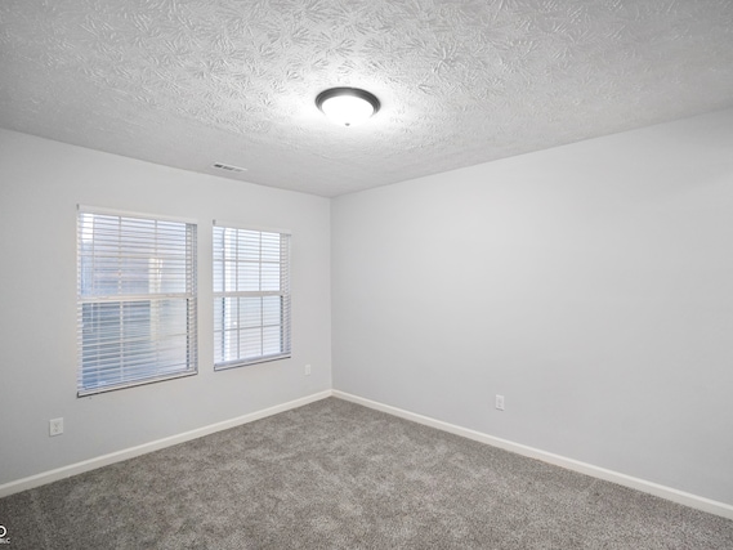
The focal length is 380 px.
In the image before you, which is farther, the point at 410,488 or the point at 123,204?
the point at 123,204

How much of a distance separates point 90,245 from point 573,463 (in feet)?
13.3

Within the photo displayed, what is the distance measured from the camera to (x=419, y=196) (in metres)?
3.89

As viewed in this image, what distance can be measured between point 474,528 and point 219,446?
223 cm

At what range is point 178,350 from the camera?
3551 millimetres

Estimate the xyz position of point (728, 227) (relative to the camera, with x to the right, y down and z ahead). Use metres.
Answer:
(2.20, -0.29, 2.23)

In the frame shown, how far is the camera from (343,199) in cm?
464

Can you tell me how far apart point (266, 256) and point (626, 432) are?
3564mm

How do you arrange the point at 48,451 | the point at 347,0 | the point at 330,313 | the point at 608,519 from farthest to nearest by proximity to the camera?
the point at 330,313
the point at 48,451
the point at 608,519
the point at 347,0

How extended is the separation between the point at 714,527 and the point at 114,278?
4.41 metres

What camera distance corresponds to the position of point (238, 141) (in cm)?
282

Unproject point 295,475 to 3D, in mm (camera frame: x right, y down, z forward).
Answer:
(-514, 1474, 2838)

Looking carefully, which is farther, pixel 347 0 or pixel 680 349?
pixel 680 349

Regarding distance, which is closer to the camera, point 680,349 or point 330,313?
point 680,349

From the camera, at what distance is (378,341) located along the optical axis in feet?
14.0

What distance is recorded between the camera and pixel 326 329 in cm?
477

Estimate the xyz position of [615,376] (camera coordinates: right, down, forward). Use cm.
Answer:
(177, 72, 265)

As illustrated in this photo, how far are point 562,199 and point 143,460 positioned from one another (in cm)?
389

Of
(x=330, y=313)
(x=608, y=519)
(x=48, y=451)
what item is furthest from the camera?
(x=330, y=313)

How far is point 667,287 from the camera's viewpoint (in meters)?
2.43

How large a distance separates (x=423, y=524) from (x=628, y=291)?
2.05 m

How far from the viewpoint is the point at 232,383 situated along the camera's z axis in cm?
388

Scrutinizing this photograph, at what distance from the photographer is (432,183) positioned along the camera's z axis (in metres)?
3.77
